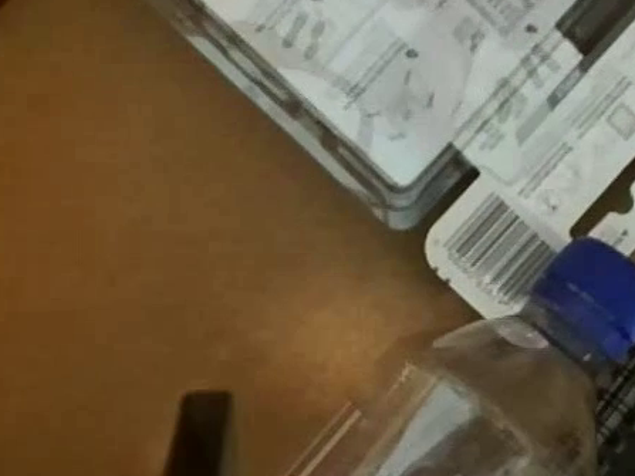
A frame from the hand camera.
Find the depth of the surface at (36, 277). Roughly is fine.
Answer: 30 cm
What's the camera's distance to the surface at (36, 158)? Roughly is fine.
Answer: 30 cm
I want to know how far the surface at (561, 351) is from the camera. Roughly is fine.
Answer: 26 cm
